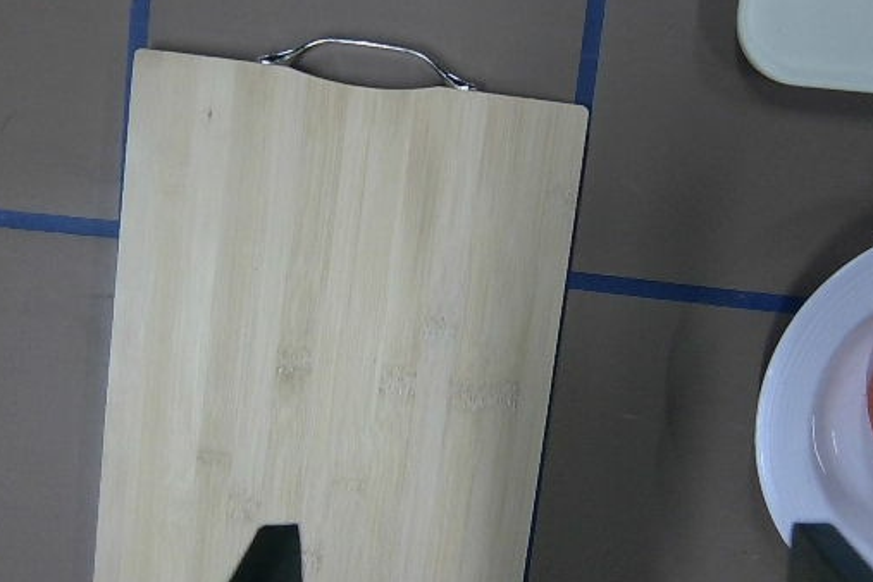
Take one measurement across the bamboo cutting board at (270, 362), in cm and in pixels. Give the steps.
Actual size ≈ 24.0 cm
Opposite edges: (112, 342), (546, 399)
Size in the image = √((546 − 112)² + (399 − 342)²) = 438 px
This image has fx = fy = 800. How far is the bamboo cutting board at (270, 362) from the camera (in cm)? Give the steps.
Distance from the camera = focal length × actual size ÷ size in the image = 800 × 24.0 ÷ 438 = 43.8 cm
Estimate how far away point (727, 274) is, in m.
0.445
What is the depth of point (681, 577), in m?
0.465
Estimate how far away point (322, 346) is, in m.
0.437
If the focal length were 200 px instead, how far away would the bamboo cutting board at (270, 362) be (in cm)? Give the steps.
Distance from the camera = focal length × actual size ÷ size in the image = 200 × 24.0 ÷ 438 = 11.0 cm
